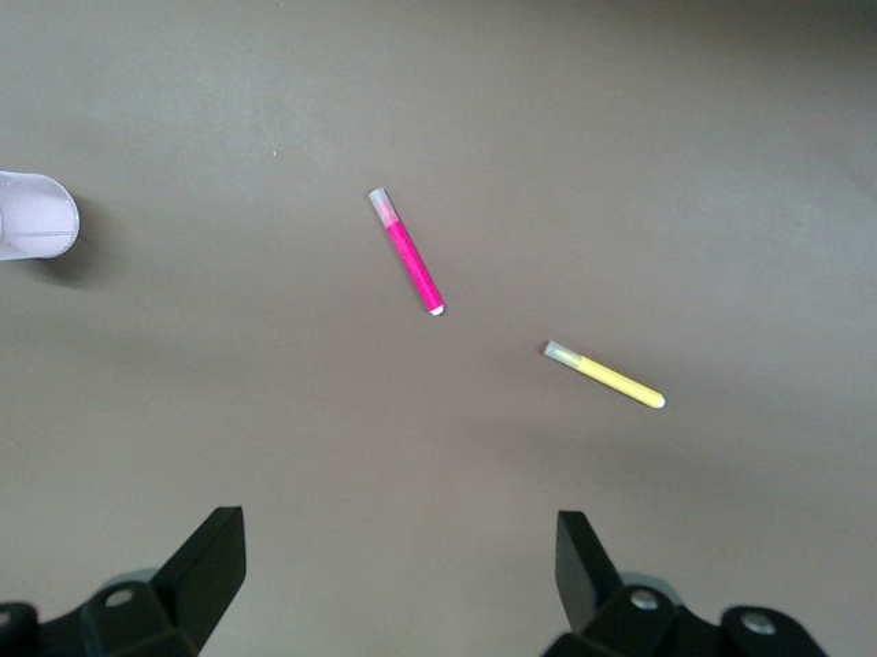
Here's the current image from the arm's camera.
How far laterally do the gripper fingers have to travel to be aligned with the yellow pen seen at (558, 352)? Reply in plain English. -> I'd say 0.130 meters right.
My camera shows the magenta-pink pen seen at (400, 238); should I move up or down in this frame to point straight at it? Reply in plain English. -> Camera frame says up.
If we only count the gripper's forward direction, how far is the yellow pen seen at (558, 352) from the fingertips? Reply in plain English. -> Roughly 0.365 meters ahead of the tips.
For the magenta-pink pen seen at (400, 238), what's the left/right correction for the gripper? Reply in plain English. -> Estimate: 0.025 meters left.
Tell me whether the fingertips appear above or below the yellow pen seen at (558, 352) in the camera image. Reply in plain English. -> In the camera image, the fingertips are below the yellow pen seen at (558, 352).
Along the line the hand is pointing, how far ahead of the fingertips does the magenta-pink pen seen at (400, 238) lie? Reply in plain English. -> Around 0.360 meters to go.
